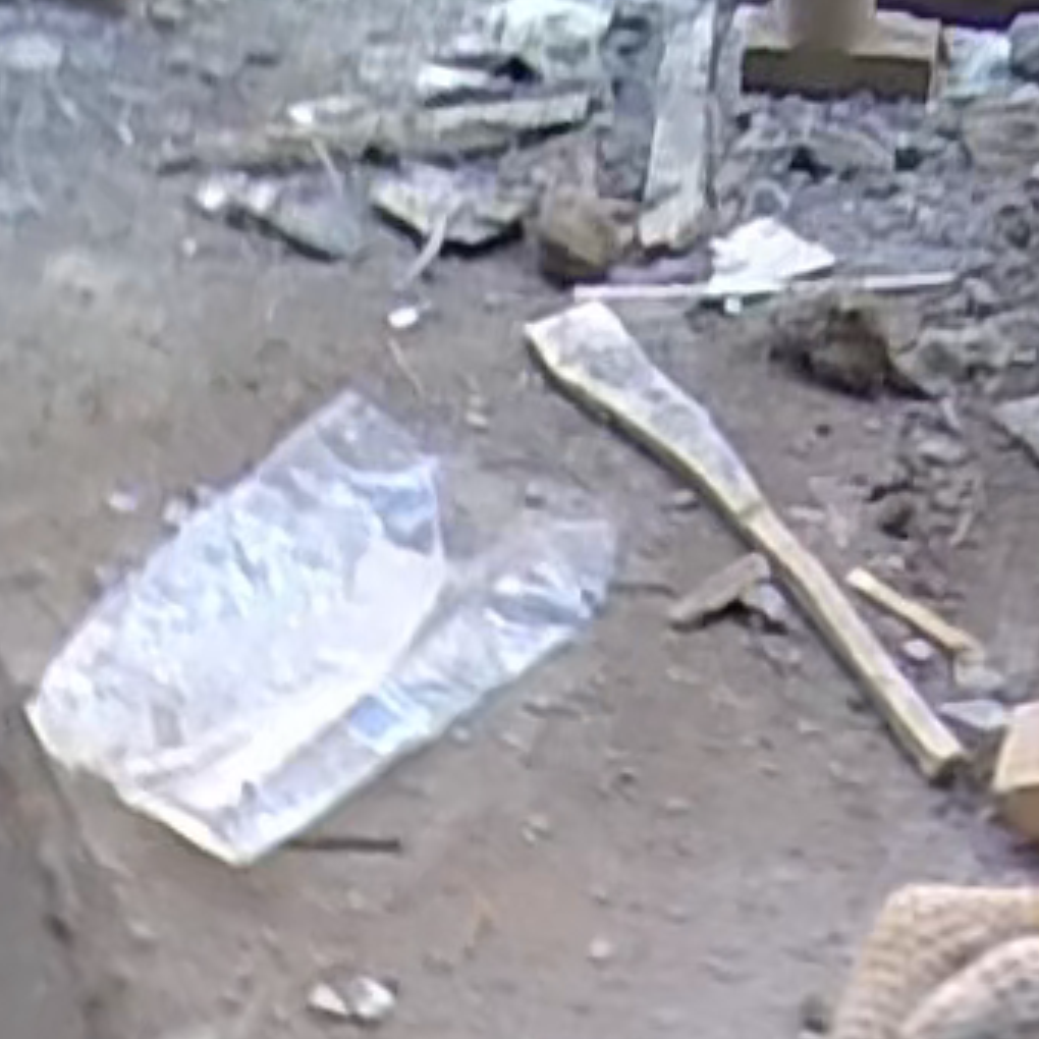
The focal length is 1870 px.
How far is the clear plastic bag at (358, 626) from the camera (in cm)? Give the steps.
Endpoints: (195, 846), (603, 517)
Actual span ≈ 23.9 cm
Span in pixels = √((603 − 195)² + (846 − 517)²) = 524 px
Depth = focal length × actual span / span in pixels = 1870 × 23.9 / 524 = 85.3 cm
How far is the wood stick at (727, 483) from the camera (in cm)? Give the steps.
Endpoints: (552, 314), (965, 754)
Actual span ≈ 29.5 cm
Span in pixels = √((965 − 552)² + (754 − 314)²) = 603 px
Depth = focal length × actual span / span in pixels = 1870 × 29.5 / 603 = 91.5 cm
